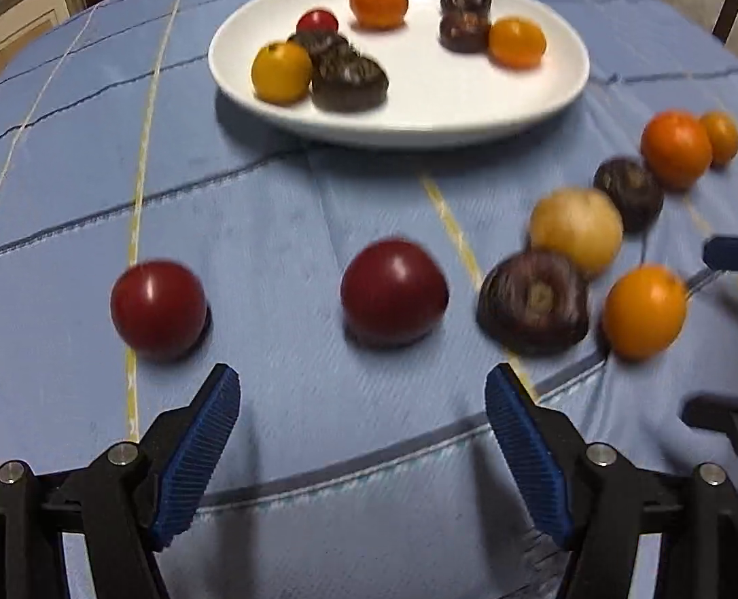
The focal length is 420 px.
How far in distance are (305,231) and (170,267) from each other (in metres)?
0.067

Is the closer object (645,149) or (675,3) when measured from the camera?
(645,149)

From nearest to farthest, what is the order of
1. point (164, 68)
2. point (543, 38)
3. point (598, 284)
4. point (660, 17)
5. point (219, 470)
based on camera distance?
point (219, 470)
point (598, 284)
point (543, 38)
point (164, 68)
point (660, 17)

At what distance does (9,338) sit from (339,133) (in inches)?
8.43

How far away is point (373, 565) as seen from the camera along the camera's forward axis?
0.122 meters

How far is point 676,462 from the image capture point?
124 millimetres

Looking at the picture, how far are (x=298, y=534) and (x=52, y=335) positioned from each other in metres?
0.156

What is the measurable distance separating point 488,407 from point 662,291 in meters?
0.083

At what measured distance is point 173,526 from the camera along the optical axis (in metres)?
0.066

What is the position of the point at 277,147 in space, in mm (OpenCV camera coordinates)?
(-52, -86, 223)

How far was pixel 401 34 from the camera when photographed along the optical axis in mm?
271

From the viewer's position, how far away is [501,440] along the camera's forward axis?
0.105 metres

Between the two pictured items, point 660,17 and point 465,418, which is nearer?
point 465,418

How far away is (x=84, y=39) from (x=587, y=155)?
0.575m

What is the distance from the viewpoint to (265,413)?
15.2 centimetres

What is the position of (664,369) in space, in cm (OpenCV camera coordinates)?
(12.6, 3.3, 14.6)

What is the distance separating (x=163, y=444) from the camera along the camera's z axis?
80mm

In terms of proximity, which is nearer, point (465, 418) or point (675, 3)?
point (465, 418)

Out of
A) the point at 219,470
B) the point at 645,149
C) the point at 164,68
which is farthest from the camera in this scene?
the point at 164,68

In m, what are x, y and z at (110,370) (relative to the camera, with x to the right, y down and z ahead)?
(-0.116, 0.034, 0.161)

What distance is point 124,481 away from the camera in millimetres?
67

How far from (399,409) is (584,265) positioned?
0.303 ft

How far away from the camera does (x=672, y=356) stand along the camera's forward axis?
148 millimetres
